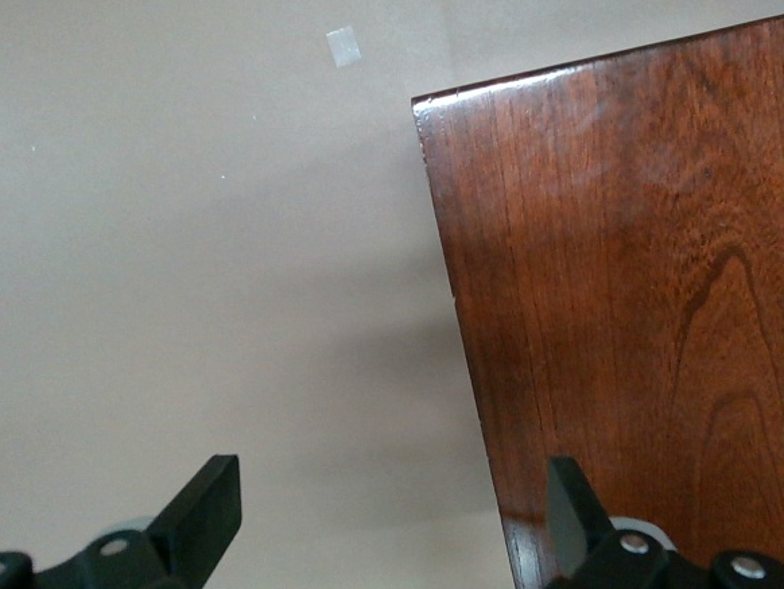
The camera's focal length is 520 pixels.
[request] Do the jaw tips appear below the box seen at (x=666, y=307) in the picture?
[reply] Yes.
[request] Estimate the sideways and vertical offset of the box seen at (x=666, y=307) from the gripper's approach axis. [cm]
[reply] 14.6cm right, 3.0cm up.
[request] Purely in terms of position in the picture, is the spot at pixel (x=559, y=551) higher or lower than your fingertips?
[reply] Lower.
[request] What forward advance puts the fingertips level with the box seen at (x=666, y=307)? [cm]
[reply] ~13.4cm.
